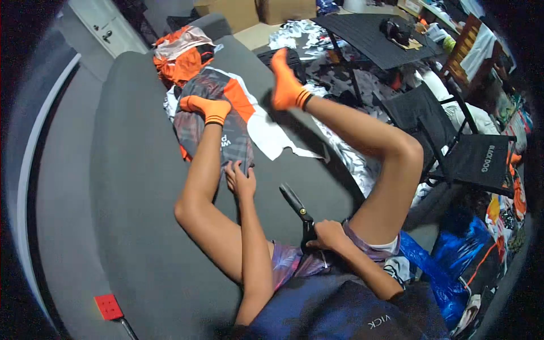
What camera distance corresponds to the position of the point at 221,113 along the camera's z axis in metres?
0.632

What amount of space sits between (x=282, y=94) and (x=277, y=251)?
47.8cm

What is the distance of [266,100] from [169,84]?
1.911 feet

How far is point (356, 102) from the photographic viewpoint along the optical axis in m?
0.995

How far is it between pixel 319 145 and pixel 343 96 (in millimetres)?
691

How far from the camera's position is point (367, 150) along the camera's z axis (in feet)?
1.373

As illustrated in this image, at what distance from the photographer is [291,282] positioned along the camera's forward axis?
34.2 cm

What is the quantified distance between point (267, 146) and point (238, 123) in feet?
0.505

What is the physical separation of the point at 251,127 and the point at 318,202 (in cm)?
35.0

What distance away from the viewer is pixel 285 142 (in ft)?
1.914

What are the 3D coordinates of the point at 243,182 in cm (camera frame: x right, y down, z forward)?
(-8.4, 2.6, 52.0)

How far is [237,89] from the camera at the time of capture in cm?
66.7

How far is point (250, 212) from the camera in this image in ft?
1.474

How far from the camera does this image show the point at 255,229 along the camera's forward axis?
0.425m

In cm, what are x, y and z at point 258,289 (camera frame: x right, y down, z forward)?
(-3.0, 25.3, 32.0)

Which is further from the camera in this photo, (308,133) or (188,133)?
(188,133)

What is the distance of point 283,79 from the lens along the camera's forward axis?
49.5cm

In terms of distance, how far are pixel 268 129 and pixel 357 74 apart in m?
0.946

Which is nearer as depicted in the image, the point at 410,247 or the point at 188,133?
the point at 410,247

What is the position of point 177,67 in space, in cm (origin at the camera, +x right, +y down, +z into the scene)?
(-48.5, -54.3, 67.0)
